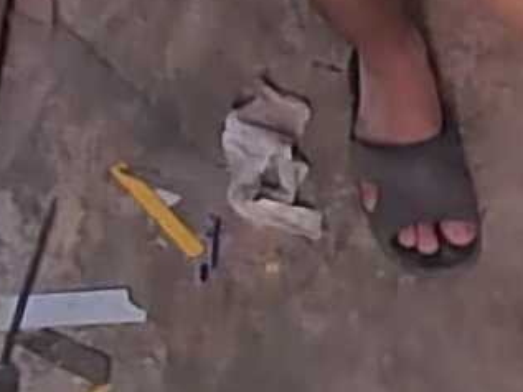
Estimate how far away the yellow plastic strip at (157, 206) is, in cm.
116.9
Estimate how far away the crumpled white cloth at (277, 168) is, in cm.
117.0
